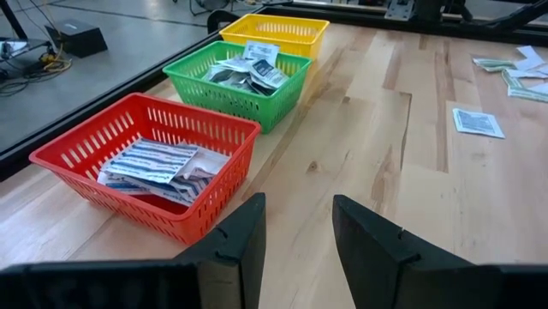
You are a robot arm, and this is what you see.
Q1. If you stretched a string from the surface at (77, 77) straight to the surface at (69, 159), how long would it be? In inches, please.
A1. About 106.3 in.

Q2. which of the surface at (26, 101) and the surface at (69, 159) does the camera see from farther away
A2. The surface at (26, 101).

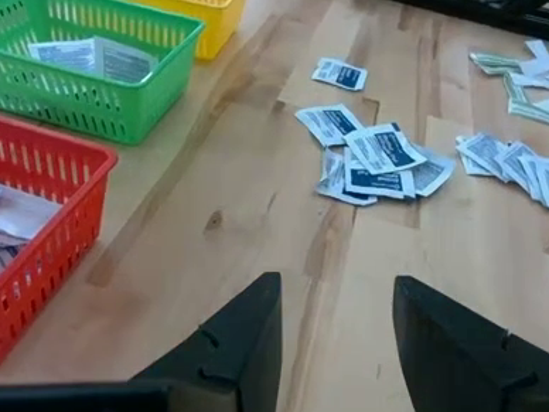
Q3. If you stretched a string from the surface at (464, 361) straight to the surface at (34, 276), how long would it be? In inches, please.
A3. About 7.4 in.

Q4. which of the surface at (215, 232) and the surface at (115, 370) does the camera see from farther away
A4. The surface at (215, 232).

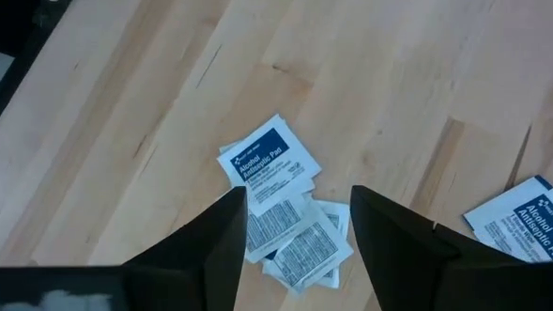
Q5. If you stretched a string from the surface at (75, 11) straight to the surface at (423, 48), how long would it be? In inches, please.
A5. About 11.2 in.

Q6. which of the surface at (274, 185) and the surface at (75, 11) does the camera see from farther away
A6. The surface at (75, 11).

